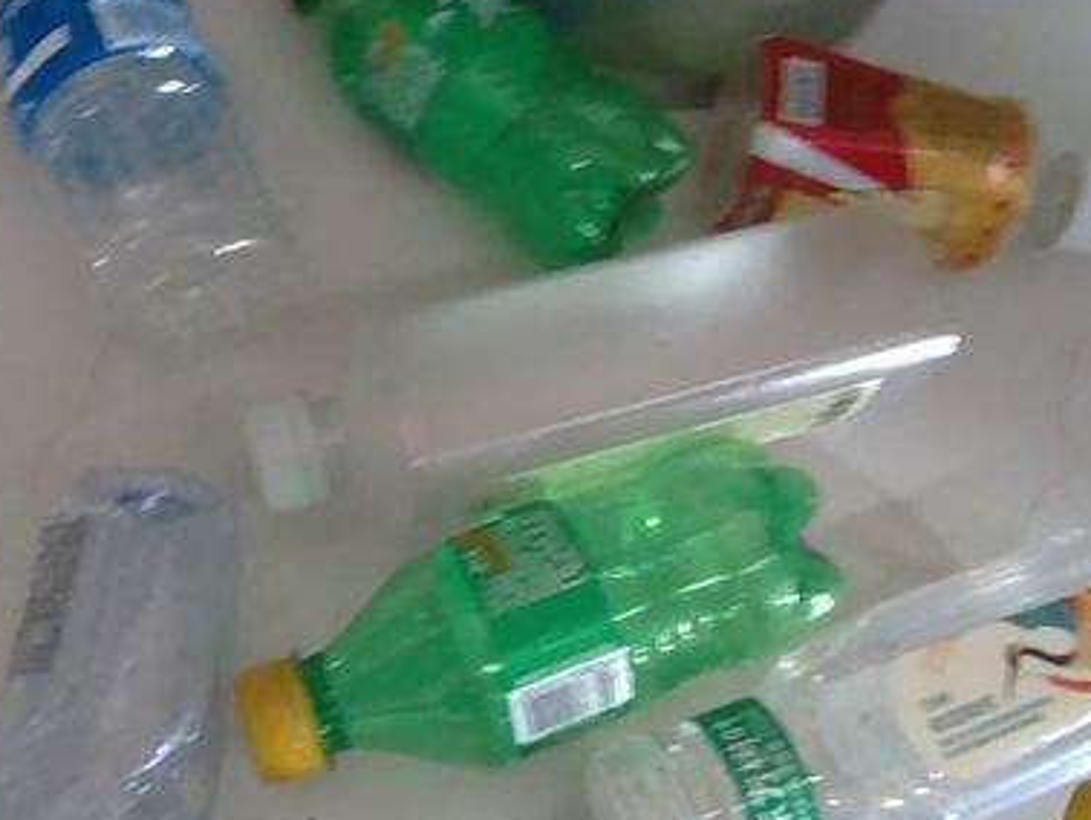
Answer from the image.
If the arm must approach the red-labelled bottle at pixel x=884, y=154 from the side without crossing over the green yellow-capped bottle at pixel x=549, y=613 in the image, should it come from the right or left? right
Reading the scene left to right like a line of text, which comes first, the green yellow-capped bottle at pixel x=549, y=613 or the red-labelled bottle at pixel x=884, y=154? the green yellow-capped bottle
